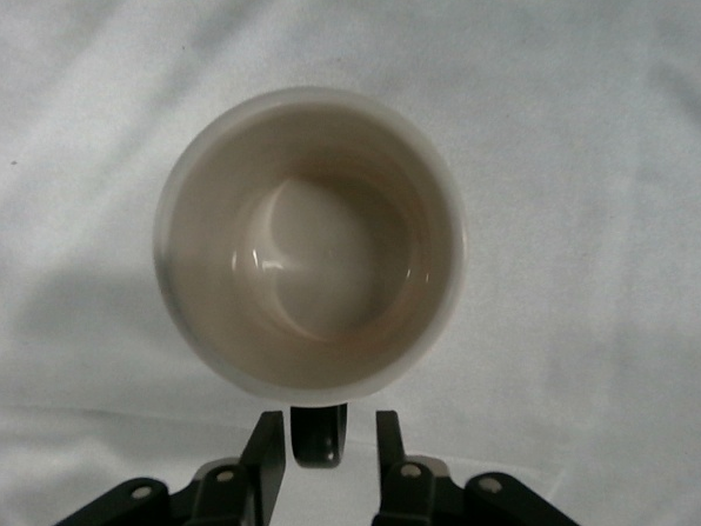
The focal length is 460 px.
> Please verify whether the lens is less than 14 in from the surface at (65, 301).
Yes.
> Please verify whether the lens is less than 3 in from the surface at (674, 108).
No.
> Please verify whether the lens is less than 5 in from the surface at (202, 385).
No.
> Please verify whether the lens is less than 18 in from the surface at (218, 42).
Yes.
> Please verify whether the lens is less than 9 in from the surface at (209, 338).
Yes.
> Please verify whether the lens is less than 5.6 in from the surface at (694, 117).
No.
